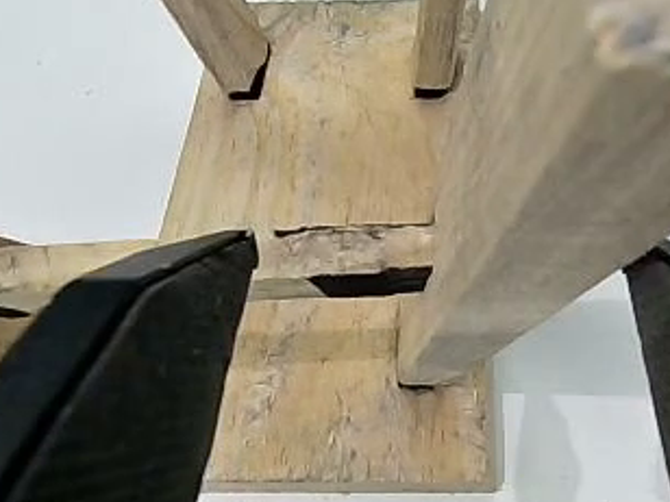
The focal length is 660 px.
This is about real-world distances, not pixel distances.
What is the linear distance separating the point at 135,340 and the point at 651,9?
0.058 metres

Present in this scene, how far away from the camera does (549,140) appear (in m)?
0.053

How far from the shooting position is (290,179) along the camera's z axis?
24.9 centimetres

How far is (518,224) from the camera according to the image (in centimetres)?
6.7

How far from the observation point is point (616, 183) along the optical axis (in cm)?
5.5

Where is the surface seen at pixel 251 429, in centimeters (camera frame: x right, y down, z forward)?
(-2.8, 6.3, 24.5)

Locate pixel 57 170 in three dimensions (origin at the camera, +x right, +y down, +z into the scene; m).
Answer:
(-0.132, -0.040, 0.351)

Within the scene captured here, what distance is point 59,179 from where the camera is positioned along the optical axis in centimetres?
34.8

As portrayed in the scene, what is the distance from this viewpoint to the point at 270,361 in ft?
0.815

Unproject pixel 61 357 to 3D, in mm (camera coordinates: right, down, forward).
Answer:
(-25, 10, 68)

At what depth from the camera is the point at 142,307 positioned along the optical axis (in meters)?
0.074

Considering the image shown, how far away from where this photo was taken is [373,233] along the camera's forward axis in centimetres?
13.2

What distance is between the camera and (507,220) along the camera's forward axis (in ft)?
0.224
